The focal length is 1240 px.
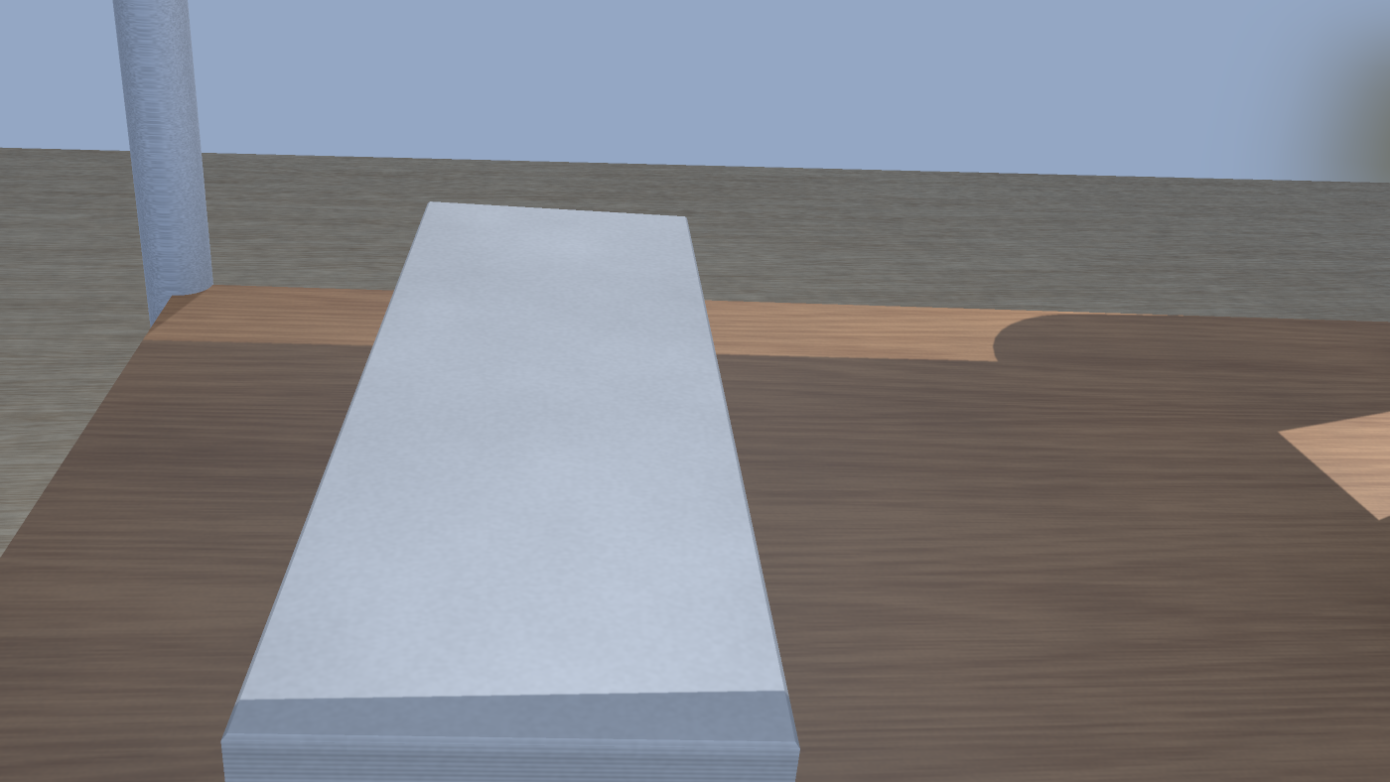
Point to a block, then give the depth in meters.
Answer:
[527, 532], 0.127 meters

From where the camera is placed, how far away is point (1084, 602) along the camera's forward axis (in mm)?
210

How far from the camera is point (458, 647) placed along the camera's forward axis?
109 mm

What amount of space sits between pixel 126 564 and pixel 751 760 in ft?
0.440

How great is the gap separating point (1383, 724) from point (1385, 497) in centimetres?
8.1

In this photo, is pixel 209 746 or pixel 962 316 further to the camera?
pixel 962 316

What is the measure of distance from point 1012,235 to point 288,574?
4.486 m

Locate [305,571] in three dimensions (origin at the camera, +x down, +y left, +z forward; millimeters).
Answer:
(17, 37, 117)

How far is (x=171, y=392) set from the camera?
25.0 cm

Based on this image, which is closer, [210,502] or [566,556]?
[566,556]

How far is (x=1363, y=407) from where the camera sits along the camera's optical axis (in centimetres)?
29.4

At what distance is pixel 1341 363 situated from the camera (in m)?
0.317

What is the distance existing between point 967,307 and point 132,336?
2.311 m

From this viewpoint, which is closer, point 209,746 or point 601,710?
point 601,710

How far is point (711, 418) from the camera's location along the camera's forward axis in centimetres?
15.3

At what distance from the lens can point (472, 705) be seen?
0.337ft

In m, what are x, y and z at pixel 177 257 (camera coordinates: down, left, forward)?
(-0.031, 0.121, 0.289)

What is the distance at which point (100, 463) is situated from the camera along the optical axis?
0.223 meters
